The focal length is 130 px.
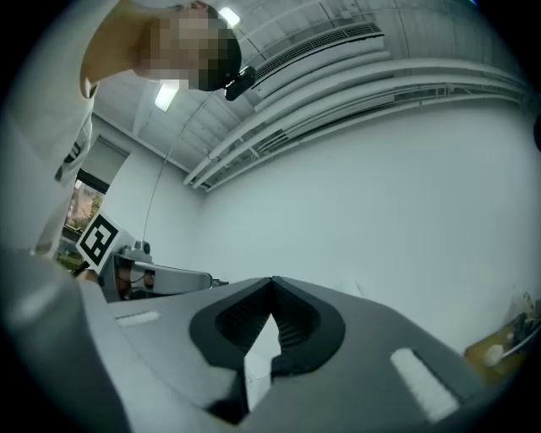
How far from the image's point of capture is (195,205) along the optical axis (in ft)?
7.437

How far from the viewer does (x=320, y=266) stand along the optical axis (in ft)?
2.529

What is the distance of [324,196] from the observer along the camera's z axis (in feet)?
3.162

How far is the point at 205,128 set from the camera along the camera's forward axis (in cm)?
150.7

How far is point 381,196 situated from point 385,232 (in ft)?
0.828

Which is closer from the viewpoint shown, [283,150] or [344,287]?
[344,287]

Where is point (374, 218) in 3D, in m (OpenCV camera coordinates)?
(0.653, 0.025, 0.684)

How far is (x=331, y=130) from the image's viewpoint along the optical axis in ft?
3.516

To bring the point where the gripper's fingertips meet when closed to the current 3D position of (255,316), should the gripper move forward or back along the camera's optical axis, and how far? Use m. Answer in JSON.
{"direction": "back", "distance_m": 0.026}

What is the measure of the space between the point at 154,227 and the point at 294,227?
209.9cm

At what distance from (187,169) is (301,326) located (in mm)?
2637

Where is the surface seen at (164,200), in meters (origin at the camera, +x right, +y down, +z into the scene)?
(-1.837, -0.250, 1.787)

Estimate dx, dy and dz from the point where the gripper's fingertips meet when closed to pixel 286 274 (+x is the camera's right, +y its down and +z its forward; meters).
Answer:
(0.115, 0.386, 0.776)

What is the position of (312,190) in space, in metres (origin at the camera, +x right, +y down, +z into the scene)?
(0.342, -0.205, 1.052)

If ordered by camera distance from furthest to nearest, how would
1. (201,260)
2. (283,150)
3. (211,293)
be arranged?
(201,260)
(283,150)
(211,293)

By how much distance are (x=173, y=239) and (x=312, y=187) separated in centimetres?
219.7

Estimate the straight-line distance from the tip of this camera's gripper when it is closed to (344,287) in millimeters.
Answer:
782

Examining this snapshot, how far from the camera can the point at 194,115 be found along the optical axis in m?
1.318

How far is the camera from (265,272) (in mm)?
989

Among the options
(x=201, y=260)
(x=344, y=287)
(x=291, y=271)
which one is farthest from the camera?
(x=201, y=260)

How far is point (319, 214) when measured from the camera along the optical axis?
3.041 ft

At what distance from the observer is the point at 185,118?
4.397ft

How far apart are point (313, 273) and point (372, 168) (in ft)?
2.936

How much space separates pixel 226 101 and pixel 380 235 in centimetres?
201.9

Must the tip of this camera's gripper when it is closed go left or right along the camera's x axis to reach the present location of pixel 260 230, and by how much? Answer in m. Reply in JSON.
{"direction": "left", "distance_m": 0.103}

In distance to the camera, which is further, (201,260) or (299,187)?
(201,260)

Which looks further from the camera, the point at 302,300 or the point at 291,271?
the point at 291,271
